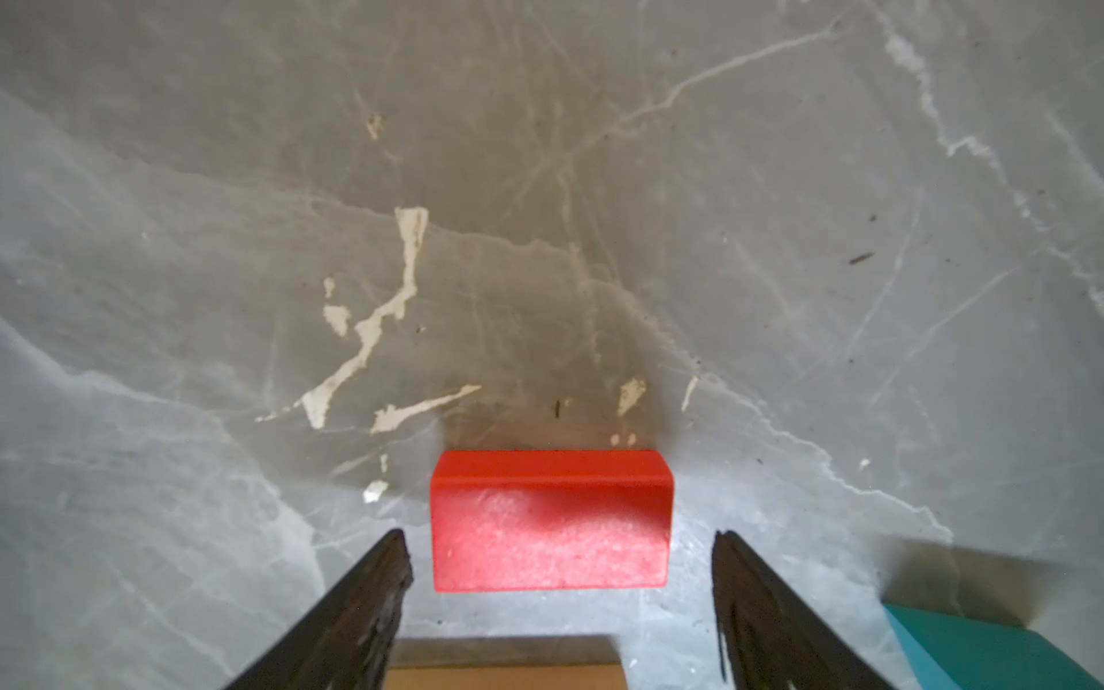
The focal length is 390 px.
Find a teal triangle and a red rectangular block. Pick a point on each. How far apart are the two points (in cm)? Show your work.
Teal triangle: pixel (963, 655), depth ≈ 10.9 cm
Red rectangular block: pixel (542, 518), depth ≈ 9.5 cm
Gap across the image ≈ 12.6 cm
Depth gap = 10.9 − 9.5 = 1.4 cm
Distance = √(gap across the image² + depth gap²) = √(12.6² + 1.4²) = 12.7 cm
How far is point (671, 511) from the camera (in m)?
0.10
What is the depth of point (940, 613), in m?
0.12
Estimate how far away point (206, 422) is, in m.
0.10
